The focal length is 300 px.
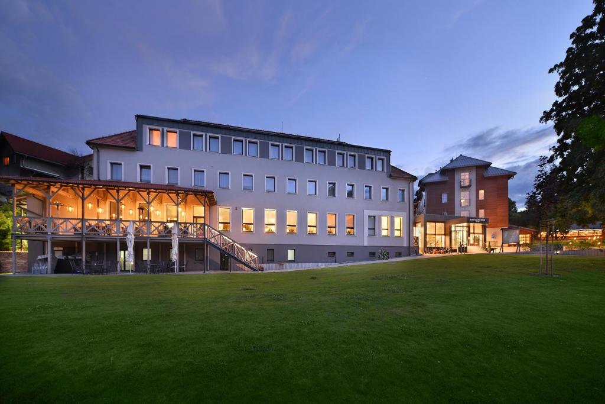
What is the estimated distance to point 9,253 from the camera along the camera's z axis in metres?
24.6

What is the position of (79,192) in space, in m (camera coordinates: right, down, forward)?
(-15.88, -0.67, 21.20)

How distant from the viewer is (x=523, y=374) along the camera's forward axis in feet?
14.4

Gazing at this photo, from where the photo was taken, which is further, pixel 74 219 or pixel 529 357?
pixel 74 219

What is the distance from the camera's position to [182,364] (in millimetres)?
4316

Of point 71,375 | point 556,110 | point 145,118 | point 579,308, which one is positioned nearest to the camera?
point 71,375

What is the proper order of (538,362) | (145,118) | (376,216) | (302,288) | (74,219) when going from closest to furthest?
(538,362), (302,288), (74,219), (145,118), (376,216)

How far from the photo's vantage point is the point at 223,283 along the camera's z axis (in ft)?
44.2

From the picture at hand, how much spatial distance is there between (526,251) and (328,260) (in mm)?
25115

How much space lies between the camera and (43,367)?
4148 mm

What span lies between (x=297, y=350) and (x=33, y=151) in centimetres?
3795

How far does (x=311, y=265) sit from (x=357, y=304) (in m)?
20.4

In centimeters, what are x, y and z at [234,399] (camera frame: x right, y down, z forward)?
(-80, 233, 352)

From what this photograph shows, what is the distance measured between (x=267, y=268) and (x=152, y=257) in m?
9.34

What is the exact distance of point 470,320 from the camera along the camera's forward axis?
21.6 feet

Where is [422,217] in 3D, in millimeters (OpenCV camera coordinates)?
(14371, 1907, 35594)

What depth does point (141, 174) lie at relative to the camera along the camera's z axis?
2430 centimetres

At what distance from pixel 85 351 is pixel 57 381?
100 cm

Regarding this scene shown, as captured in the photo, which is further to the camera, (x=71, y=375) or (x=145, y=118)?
(x=145, y=118)

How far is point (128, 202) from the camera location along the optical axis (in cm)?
2391

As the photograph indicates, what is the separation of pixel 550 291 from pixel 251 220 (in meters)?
21.5

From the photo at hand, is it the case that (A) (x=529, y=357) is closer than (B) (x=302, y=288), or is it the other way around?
(A) (x=529, y=357)

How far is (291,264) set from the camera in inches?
1077
